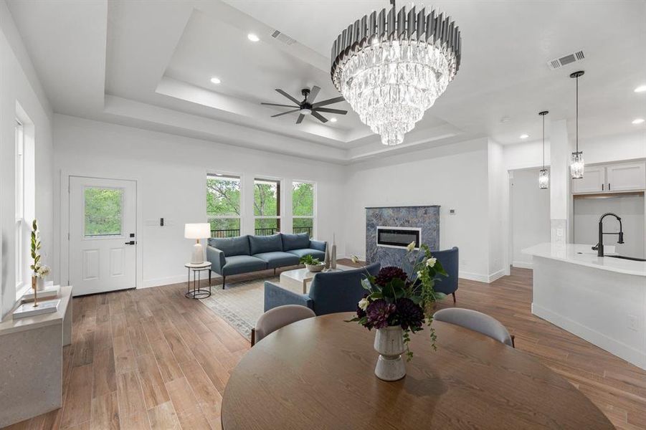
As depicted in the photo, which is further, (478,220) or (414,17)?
(478,220)

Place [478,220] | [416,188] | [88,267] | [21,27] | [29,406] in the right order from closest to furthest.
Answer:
[29,406] < [21,27] < [88,267] < [478,220] < [416,188]

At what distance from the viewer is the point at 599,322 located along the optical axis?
9.60 ft

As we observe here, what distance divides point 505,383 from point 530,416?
0.18 m

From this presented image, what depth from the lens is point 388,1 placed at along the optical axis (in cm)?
213

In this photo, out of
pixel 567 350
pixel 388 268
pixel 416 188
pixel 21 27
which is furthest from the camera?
pixel 416 188

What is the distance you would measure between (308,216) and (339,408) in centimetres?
679

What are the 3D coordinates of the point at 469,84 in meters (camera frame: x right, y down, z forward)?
(1.77, -1.57, 3.40)

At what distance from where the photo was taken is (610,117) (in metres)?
4.33

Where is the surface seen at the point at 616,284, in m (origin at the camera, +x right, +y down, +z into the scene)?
(2.90, 0.68, 2.77)

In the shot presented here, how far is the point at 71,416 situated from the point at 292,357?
6.07 feet

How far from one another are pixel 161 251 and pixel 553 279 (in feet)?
19.9

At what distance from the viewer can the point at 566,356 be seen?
2.68m

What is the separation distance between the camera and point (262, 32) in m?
2.49

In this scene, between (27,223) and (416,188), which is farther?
(416,188)

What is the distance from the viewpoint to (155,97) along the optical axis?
425 centimetres

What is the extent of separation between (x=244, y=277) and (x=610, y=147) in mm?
7423

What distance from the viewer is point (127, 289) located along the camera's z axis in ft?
15.8

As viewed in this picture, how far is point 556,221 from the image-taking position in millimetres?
4602

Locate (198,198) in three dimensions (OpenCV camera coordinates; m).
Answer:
(-2.48, -0.32, 5.63)

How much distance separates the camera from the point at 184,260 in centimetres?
543

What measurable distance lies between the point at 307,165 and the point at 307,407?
6.82 meters
